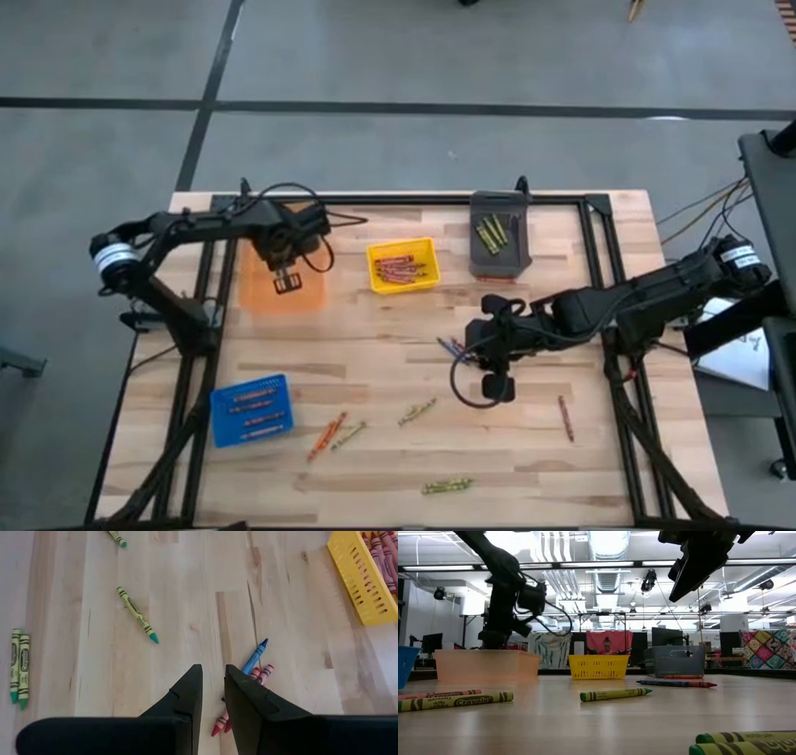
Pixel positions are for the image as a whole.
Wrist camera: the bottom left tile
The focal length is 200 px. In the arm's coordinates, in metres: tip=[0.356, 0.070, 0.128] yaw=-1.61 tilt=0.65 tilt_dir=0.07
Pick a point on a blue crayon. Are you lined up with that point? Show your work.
Blue crayon: pixel (254, 657)
Spot straight below the gripper: (215, 689)
Error right in the image ≈ 0.047 m
Error up in the image ≈ 0.036 m
Image right, in the arm's axes = (cos(yaw), sin(yaw)) = (cos(-1.61), sin(-1.61)) = (-0.039, -0.999)
Image up, in the arm's axes = (-sin(yaw), cos(yaw)) = (0.999, -0.039)
Move = error right × image right + error up × image up = 0.047 × (-0.039, -0.999) + 0.036 × (0.999, -0.039) = (0.034, -0.048) m
New position = tip + move = (0.356, 0.070) + (0.034, -0.048) = (0.390, 0.022) m
Length of the move = √(0.034² + (-0.048)²) = 0.059 m
Lined up (within 0.02 m)? 0.059 ≥ 0.02, so no
